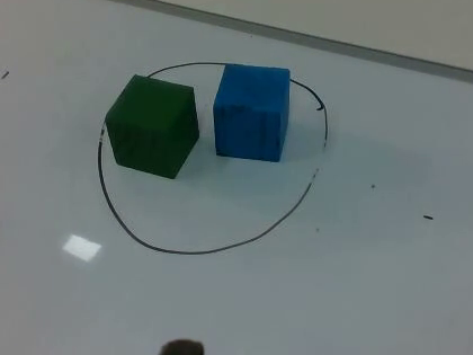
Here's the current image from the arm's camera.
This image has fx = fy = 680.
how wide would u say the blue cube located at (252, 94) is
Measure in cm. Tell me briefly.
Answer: 5.1 cm, roughly.
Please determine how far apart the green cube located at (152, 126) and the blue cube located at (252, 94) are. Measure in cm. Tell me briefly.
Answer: About 7.4 cm apart.
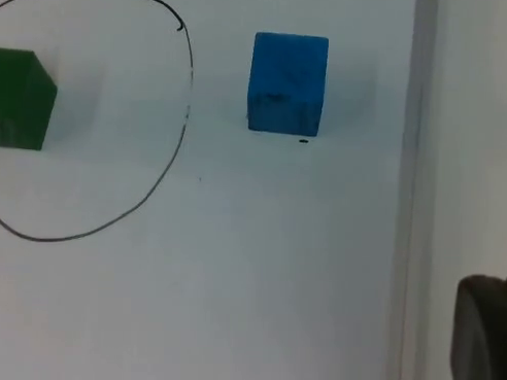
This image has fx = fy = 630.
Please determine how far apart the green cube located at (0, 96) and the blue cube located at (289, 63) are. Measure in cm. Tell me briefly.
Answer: About 18.5 cm apart.
